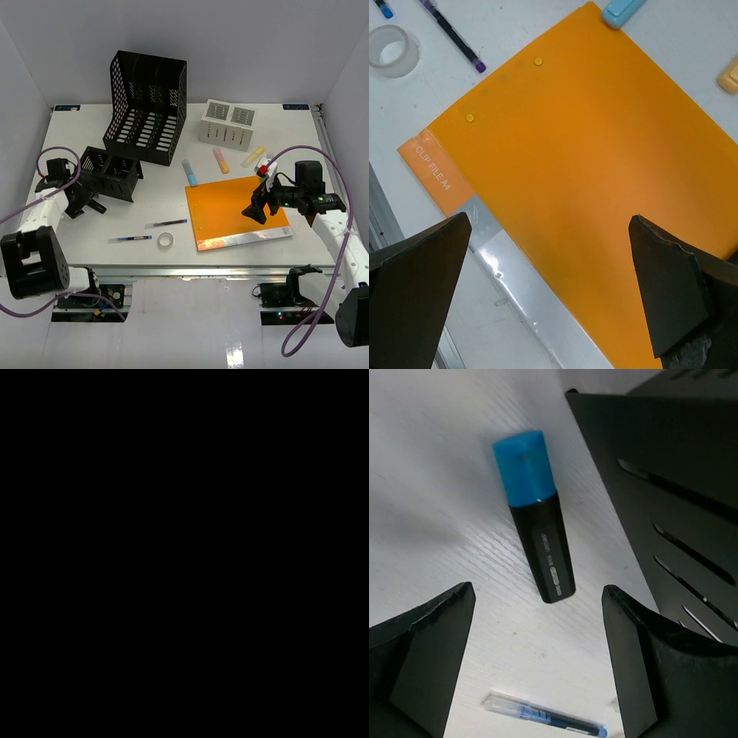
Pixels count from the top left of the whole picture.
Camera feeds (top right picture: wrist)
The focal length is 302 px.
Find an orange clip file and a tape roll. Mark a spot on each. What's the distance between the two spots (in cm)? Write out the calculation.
Orange clip file: at (608, 178), depth ≈ 27.8 cm
Tape roll: at (390, 51), depth ≈ 32.5 cm
Offset in the image plane ≈ 26.9 cm
Depth offset = 32.5 − 27.8 = 4.7 cm
Straight-line distance = √(offset in the image plane² + depth offset²) = √(26.9² + 4.7²) = 27.3 cm
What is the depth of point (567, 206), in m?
0.275
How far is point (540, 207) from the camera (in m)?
0.276
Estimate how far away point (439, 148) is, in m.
0.289
